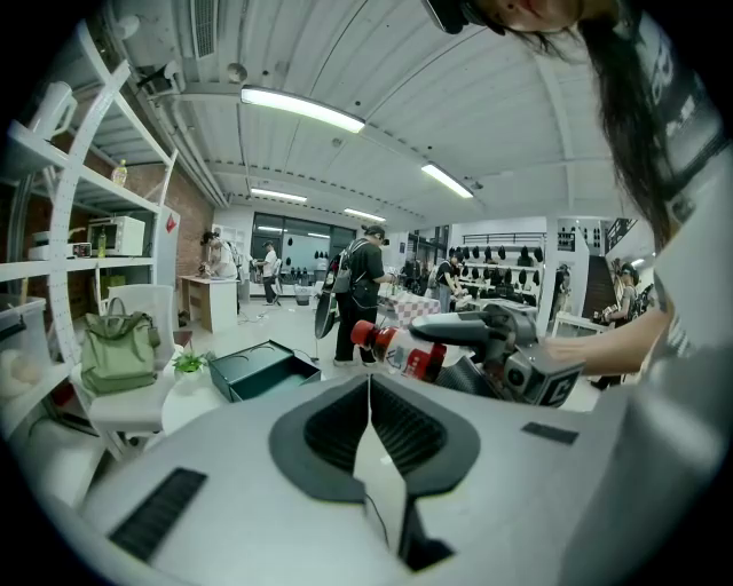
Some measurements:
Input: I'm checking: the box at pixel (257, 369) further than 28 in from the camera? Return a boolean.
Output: False
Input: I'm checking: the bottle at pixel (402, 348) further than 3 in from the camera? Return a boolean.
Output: True
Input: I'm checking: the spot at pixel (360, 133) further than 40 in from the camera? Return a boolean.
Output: True
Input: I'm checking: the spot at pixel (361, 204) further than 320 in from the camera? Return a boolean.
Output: False
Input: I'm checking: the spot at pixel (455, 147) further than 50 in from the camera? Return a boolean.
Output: True
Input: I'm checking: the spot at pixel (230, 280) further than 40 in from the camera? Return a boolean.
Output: True
